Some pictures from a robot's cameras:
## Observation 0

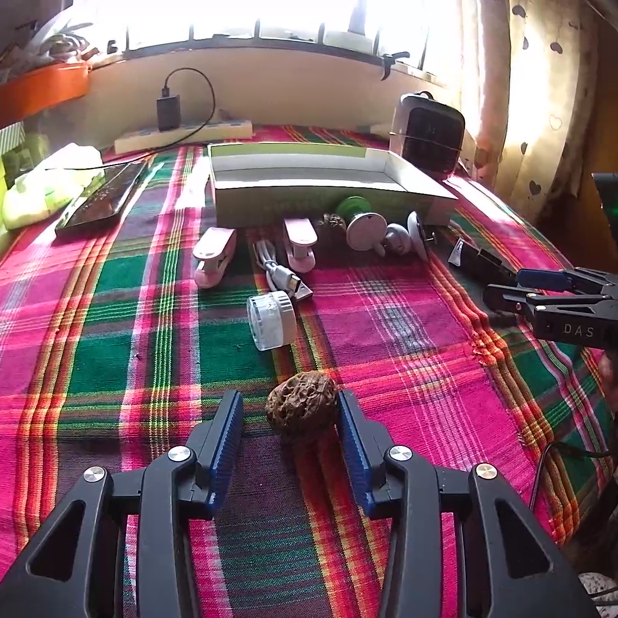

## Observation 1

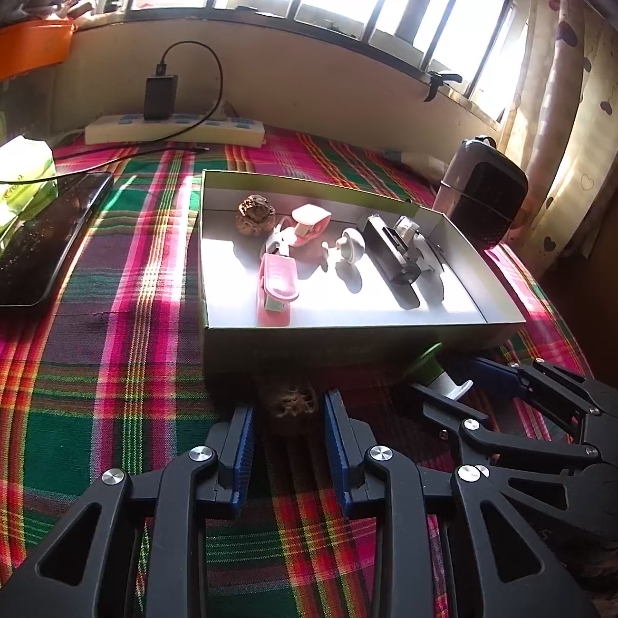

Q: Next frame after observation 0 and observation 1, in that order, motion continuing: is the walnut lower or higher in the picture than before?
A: higher
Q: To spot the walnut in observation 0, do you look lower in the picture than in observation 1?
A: yes
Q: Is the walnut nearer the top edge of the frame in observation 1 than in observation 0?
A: yes
